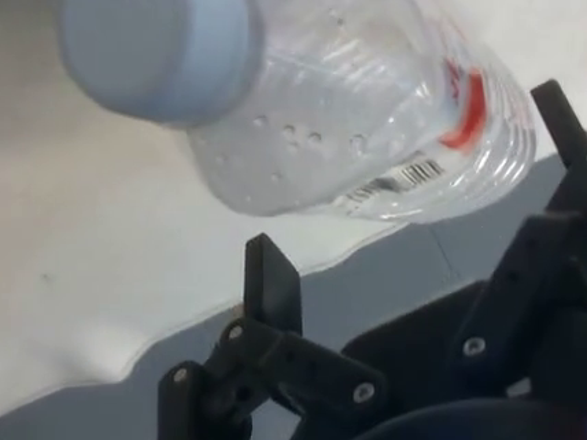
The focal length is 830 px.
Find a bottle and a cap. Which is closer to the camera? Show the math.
Bottle: pixel (338, 117), depth ≈ 17.9 cm
Cap: pixel (161, 34), depth ≈ 14.3 cm
Depths: 14.3 < 17.9
Closer: cap
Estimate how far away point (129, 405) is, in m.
1.240
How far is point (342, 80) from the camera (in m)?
0.176
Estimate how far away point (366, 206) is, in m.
0.250
